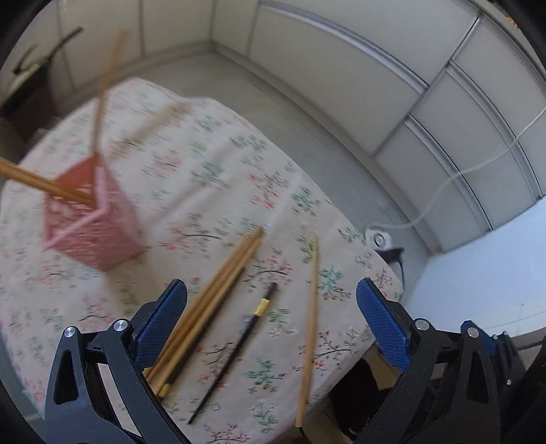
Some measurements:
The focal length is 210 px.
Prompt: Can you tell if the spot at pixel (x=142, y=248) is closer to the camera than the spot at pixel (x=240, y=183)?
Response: Yes.

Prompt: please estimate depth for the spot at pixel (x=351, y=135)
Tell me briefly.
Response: Approximately 65.5 centimetres.

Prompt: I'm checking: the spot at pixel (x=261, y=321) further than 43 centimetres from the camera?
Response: No.

